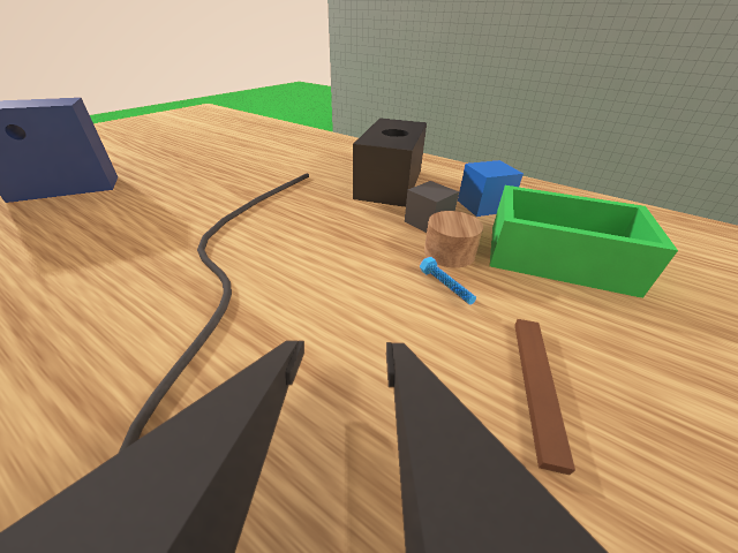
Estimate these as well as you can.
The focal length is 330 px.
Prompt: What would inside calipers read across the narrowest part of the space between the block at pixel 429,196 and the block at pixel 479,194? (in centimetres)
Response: About 2.5 cm

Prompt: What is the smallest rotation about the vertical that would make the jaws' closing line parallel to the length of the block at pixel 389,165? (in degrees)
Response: About 76 degrees

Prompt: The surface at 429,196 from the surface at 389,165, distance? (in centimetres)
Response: About 4.8 cm

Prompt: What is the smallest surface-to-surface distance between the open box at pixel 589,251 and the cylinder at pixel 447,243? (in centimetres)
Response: About 0.9 cm

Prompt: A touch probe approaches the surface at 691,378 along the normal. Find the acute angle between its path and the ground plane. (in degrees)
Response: About 90 degrees

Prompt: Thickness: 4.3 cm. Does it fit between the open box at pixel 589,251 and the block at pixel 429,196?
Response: No

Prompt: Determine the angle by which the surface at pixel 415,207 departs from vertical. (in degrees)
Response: About 0 degrees

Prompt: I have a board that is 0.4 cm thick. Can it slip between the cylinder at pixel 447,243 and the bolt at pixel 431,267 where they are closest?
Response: Yes

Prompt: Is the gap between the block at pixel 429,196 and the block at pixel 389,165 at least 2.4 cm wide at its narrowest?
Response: No

